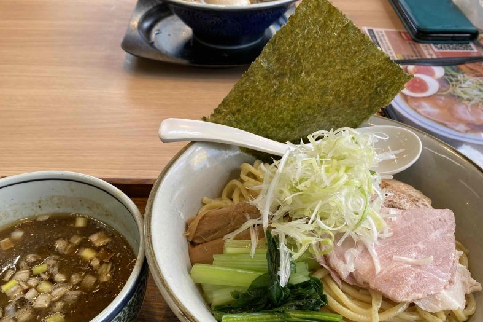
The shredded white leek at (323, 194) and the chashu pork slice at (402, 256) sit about 2.2 inches from each other.
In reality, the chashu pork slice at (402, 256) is 2.7 inches wide.
